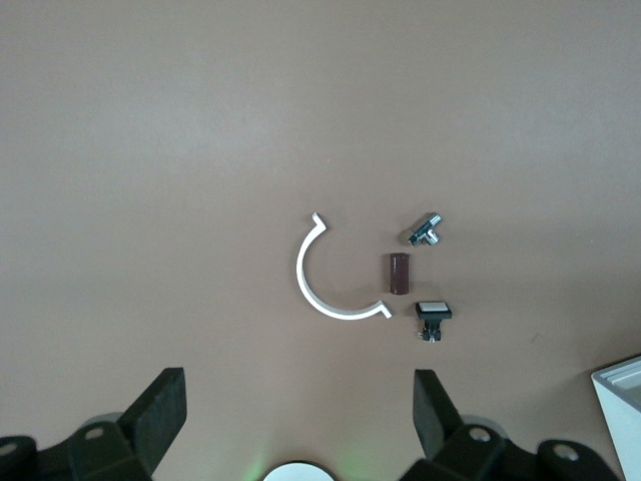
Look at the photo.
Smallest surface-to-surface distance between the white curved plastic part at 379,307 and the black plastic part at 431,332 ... 3.9 cm
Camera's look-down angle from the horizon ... 80°
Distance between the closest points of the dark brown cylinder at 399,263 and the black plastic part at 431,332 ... 2.8 cm
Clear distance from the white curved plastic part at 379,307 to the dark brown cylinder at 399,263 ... 2.1 cm
